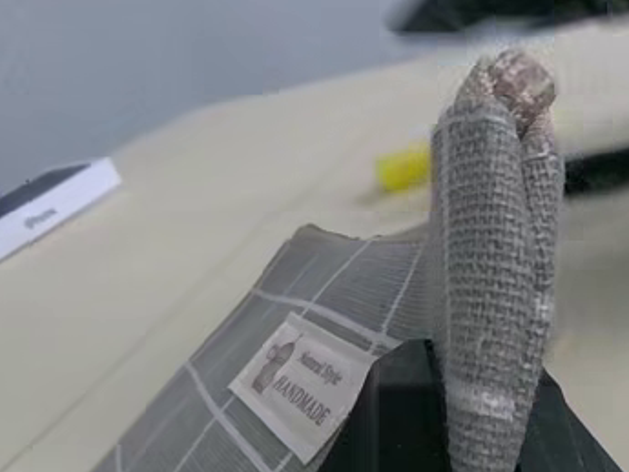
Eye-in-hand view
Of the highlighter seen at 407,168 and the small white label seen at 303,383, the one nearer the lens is the small white label.
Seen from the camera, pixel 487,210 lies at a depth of 7cm.
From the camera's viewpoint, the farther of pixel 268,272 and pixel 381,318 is pixel 268,272.
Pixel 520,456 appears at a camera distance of 6cm.
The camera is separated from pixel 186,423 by 19cm.
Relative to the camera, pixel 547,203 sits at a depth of 7cm.
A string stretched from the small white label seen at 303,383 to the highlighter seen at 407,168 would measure 29cm.
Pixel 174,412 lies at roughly 20cm from the camera.
